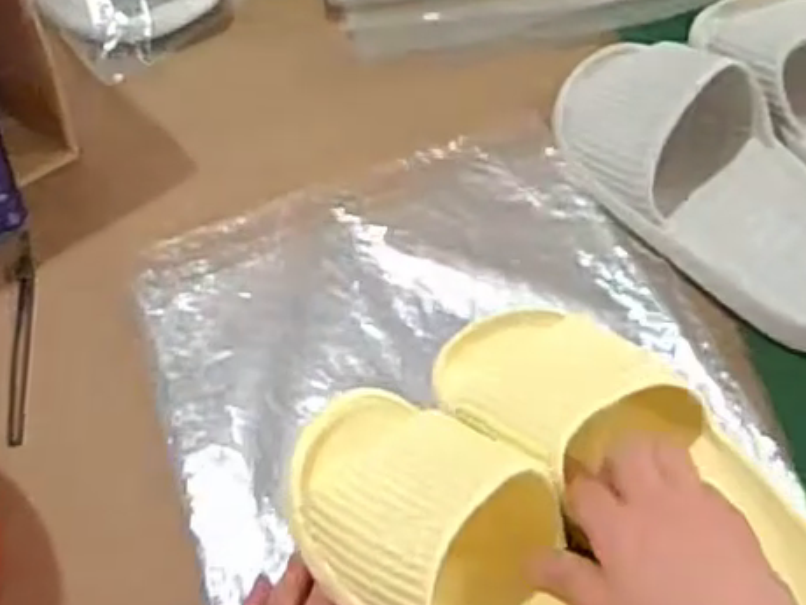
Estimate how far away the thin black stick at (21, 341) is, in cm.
68.2
